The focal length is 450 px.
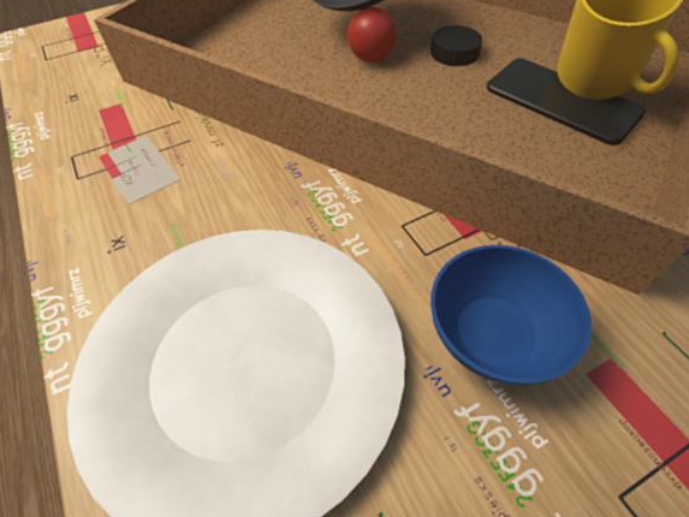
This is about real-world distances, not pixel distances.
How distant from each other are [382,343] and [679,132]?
387mm

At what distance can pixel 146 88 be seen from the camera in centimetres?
53.6

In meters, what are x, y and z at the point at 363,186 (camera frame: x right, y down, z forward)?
(0.019, -0.070, 0.437)

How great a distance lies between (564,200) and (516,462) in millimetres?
189

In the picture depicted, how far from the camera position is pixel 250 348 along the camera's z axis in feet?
1.10

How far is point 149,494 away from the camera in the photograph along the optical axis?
0.27 m

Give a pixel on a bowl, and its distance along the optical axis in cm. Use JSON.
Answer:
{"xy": [510, 315], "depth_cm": 34.6}

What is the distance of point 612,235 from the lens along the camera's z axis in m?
0.33

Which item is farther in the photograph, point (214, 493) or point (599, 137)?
point (599, 137)

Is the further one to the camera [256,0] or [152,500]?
[256,0]

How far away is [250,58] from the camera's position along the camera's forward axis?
570mm

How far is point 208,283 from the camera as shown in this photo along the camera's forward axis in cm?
36.8

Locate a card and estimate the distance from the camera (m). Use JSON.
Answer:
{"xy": [138, 170], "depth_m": 0.459}

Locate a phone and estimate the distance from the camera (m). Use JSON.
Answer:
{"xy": [564, 104], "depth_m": 0.485}

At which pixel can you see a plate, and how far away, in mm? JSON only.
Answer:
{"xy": [236, 391], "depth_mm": 318}

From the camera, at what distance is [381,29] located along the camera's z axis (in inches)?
20.08

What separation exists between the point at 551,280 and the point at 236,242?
0.26 meters

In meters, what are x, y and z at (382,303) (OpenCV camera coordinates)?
(0.030, 0.035, 0.343)

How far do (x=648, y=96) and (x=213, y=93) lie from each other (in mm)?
483

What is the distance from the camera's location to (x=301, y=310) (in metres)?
0.35

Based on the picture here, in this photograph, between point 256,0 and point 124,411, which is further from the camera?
point 256,0
